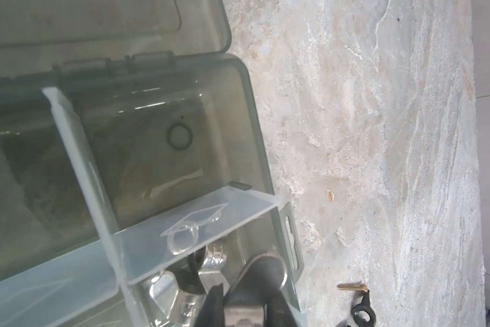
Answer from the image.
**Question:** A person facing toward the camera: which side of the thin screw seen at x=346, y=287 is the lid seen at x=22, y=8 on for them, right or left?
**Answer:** right

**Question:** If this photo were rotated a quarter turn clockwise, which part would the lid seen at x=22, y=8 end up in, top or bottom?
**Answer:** top

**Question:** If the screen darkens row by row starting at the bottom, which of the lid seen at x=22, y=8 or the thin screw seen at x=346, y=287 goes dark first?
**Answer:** the thin screw

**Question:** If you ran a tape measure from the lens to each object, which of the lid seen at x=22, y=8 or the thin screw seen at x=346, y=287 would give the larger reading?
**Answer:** the thin screw

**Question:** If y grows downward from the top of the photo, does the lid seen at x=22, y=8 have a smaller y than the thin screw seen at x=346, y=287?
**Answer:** yes

